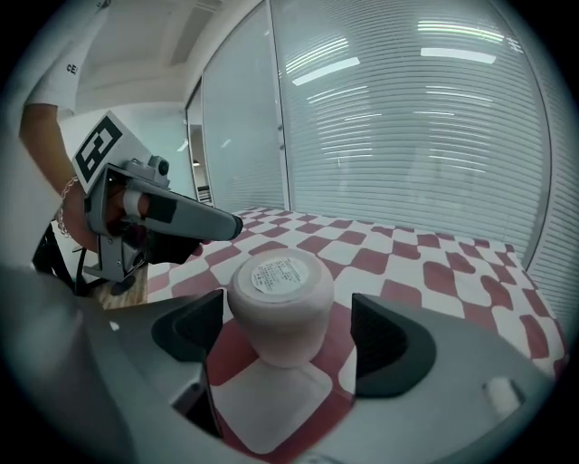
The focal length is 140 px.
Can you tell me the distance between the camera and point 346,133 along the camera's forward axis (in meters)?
0.419

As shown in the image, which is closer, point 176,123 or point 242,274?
point 242,274

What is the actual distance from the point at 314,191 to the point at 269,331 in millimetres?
577

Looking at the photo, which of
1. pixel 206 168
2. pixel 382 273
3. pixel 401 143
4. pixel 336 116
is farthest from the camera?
pixel 206 168

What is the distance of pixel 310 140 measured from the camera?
0.517 m

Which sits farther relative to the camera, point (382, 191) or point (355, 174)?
point (355, 174)

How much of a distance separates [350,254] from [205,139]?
167.0 cm

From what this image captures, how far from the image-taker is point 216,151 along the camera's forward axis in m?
1.064

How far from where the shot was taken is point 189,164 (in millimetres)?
1853

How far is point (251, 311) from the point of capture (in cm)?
7.6

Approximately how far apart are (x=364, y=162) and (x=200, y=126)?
269.6 cm

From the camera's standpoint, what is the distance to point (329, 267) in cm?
24.6

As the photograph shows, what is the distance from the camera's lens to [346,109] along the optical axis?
1.258 feet

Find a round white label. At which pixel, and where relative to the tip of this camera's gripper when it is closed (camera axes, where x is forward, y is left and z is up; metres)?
(278, 275), offset (-0.006, 0.000, 0.019)

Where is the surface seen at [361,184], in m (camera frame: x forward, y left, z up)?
(0.448, -0.265, 0.163)

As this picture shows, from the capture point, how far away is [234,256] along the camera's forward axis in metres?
0.312

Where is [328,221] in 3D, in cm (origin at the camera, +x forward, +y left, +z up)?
(48.7, -14.9, 2.9)

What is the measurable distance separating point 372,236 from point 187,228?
1.284ft
